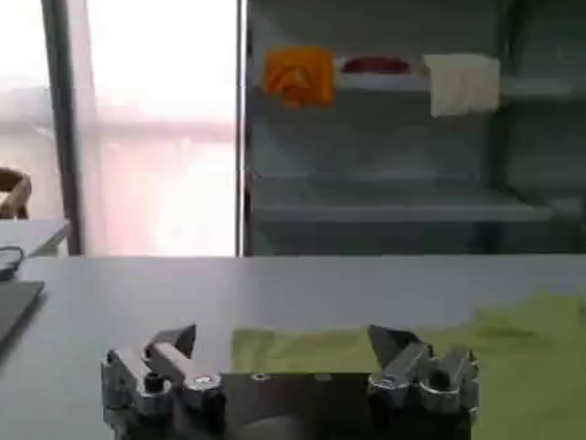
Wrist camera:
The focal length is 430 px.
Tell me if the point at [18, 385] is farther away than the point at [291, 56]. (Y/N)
N
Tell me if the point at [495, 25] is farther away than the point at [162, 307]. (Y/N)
Y
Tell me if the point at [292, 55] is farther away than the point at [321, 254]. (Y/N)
N
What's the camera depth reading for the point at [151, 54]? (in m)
Depth: 1.616 m.
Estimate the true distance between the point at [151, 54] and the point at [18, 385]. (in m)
Straight line: 1.518 m.
